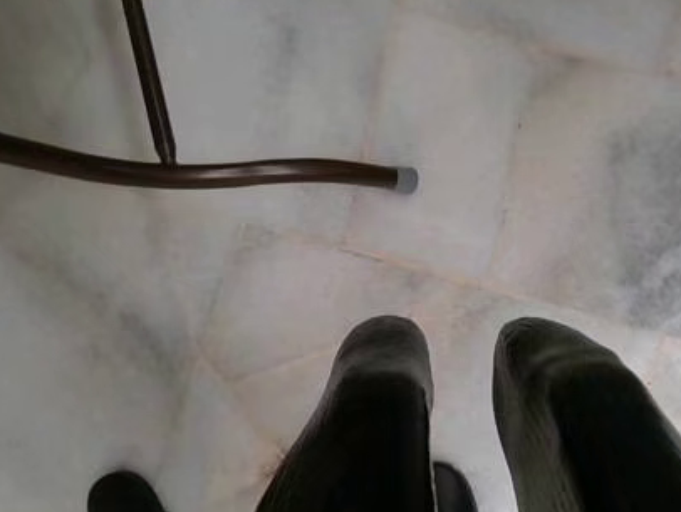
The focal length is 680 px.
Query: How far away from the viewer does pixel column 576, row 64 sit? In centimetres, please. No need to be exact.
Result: Roughly 71 cm
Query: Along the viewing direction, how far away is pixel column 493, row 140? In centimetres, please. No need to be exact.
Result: Roughly 70 cm
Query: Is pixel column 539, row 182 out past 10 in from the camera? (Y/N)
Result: Y
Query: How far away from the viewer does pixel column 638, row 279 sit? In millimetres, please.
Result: Roughly 644 mm
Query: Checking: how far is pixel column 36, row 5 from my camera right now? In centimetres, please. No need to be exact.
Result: Roughly 86 cm
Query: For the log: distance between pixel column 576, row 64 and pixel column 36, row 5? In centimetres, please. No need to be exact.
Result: Roughly 65 cm
